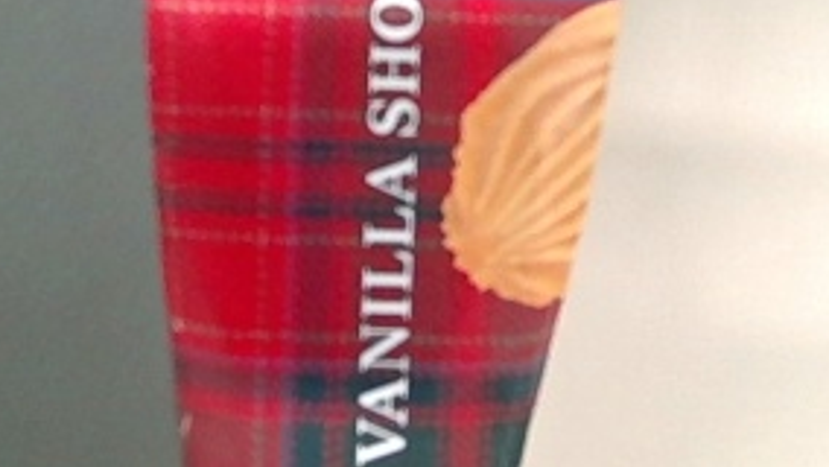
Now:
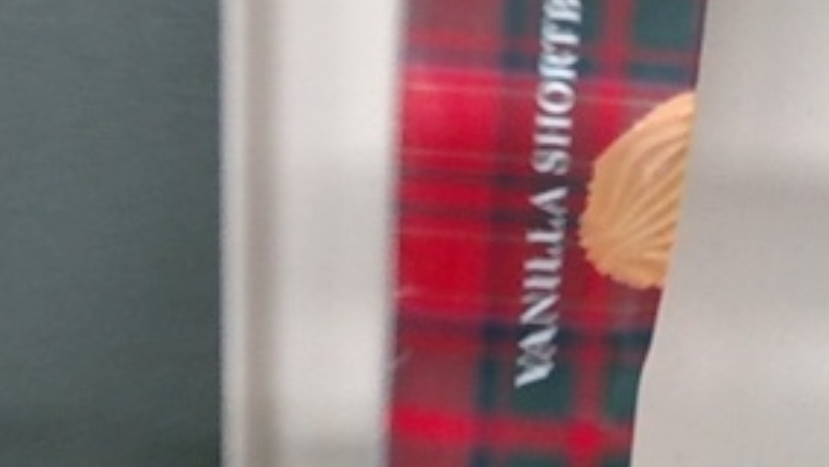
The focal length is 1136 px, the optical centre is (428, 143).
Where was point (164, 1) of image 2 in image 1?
hidden
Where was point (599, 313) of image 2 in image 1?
moved
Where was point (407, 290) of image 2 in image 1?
moved
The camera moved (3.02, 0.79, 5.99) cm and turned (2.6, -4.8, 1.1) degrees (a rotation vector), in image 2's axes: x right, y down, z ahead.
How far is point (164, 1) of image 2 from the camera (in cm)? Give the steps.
In image 1: hidden, so can't triangulate
Depth ≈ 24.8 cm
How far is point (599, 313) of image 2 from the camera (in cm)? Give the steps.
In image 1: it moved, so can't triangulate
Depth ≈ 15.2 cm
